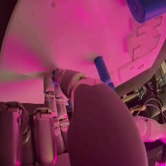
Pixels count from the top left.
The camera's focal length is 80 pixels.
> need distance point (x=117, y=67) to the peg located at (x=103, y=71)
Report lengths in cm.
10.2
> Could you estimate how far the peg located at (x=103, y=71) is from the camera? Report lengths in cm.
12.4
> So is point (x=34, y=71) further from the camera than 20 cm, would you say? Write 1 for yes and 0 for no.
0
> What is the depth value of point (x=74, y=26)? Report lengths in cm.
8.8
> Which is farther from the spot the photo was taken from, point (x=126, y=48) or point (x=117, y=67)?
point (x=117, y=67)
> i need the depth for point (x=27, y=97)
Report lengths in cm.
15.8
